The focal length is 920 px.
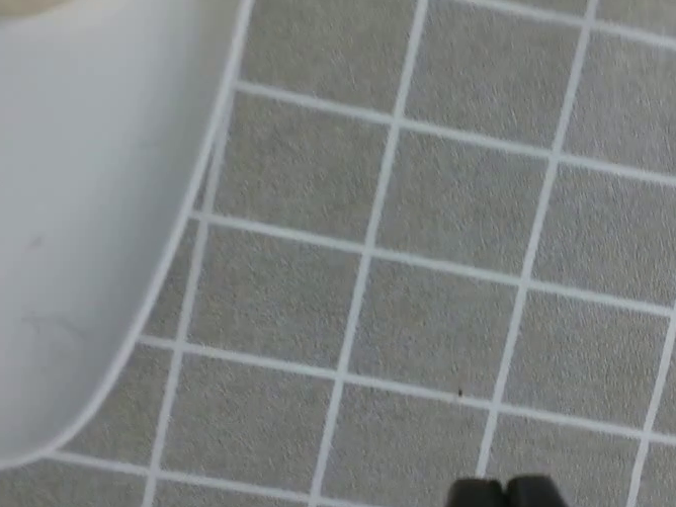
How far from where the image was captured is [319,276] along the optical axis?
0.281 m

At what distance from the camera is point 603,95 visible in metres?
0.273

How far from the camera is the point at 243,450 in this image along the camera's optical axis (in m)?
0.286

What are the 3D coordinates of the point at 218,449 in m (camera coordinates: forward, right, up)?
(0.286, -0.037, -0.060)

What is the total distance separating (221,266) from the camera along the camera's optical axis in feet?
0.930

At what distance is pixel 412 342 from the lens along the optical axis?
280 millimetres

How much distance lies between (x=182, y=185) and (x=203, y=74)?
0.032 m

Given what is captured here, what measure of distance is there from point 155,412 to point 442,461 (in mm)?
89

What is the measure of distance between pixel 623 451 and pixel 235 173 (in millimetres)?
147

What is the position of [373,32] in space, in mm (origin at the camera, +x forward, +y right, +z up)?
(278, 11, 65)

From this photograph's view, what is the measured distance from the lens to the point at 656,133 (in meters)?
0.272

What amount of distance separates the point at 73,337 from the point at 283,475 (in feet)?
0.242

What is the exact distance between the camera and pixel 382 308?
280 millimetres

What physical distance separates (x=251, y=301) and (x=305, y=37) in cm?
8.0

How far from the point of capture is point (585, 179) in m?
0.274

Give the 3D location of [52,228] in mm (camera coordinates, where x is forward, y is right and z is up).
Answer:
(279, -81, 7)

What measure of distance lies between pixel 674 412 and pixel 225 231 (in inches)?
5.88

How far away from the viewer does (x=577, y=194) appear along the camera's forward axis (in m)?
0.274
